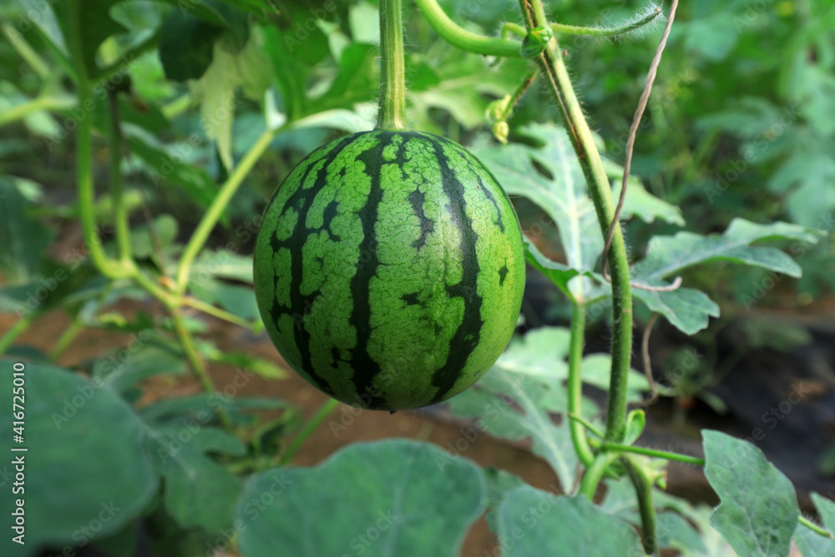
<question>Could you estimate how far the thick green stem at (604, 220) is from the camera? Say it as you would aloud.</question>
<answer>thirty-eight centimetres</answer>
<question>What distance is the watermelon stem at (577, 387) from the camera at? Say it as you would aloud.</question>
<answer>forty-eight centimetres</answer>
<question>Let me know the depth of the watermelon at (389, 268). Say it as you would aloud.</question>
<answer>thirty-five centimetres</answer>
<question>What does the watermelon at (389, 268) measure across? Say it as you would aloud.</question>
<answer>fifteen centimetres</answer>
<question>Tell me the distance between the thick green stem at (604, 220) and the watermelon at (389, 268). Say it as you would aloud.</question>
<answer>twelve centimetres</answer>
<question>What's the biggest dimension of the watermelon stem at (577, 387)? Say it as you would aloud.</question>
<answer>twelve centimetres</answer>
